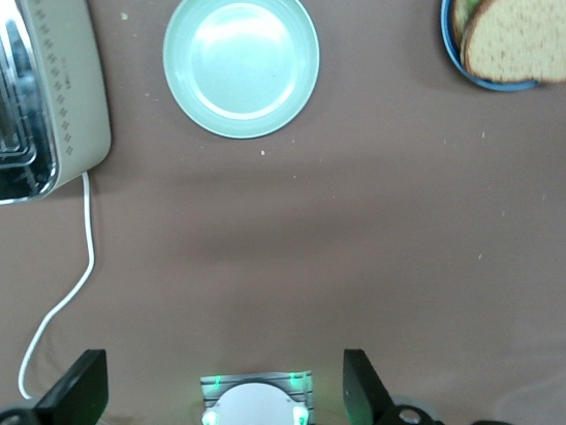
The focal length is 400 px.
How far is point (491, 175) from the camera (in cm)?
58.6
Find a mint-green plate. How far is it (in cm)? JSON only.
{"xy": [241, 40], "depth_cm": 51.9}
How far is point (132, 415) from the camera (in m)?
0.737
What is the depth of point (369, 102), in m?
0.551
